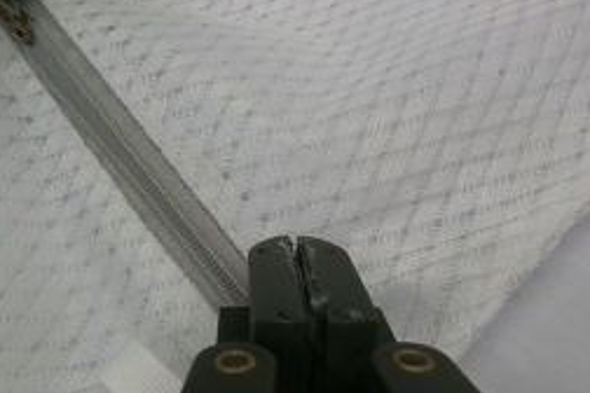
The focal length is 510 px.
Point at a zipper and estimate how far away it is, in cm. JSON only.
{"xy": [120, 146], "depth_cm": 12.7}
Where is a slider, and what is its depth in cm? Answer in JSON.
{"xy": [17, 19], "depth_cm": 15.4}
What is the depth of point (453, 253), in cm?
11.1
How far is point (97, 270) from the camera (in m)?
0.11
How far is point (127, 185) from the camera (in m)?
0.12
